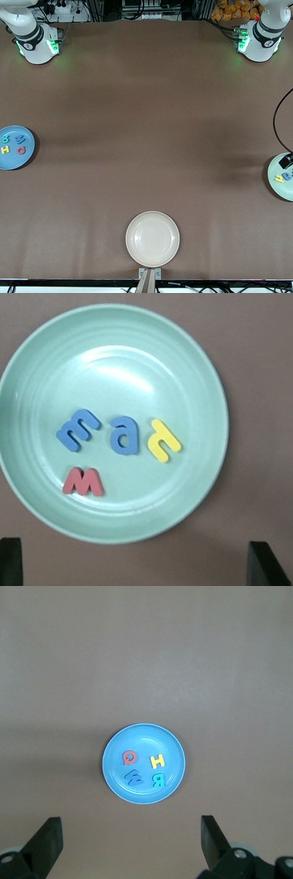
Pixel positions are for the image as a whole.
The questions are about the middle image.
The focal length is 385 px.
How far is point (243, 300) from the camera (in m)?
0.330
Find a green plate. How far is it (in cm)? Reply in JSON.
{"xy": [127, 360], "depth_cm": 34.0}
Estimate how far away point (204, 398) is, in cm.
32.3
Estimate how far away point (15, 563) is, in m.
0.144
